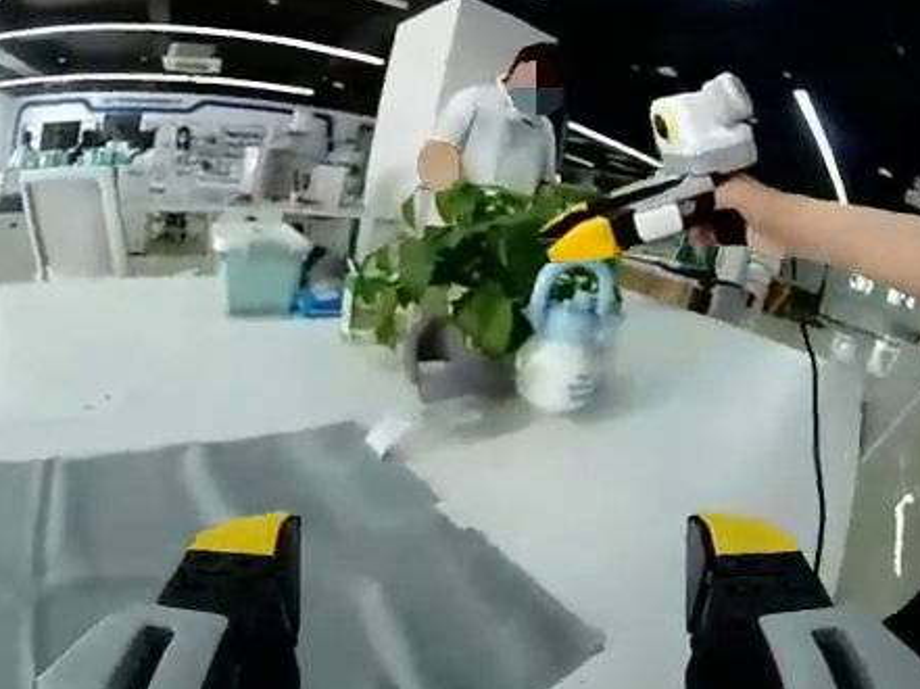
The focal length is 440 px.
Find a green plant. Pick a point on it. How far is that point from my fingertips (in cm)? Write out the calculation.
Where the fingertips would meet: at (500, 491), depth ≈ 12.4 cm
Green plant: at (468, 270), depth ≈ 57.0 cm
Forward = object depth - fingertip depth = 57.0 - 12.4 = 44.6 cm
Right of the fingertips ≈ -5.0 cm
Down from the fingertips ≈ -11.5 cm
Distance = sqrt(forward^2 + right^2 + down^2) = sqrt(44.6^2 + (-5.0)^2 + (-11.5)^2) = 46.3 cm
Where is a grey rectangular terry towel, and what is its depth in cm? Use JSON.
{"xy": [407, 667], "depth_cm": 19.6}
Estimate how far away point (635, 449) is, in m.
0.51
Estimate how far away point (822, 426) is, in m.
0.65
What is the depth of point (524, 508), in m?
0.37
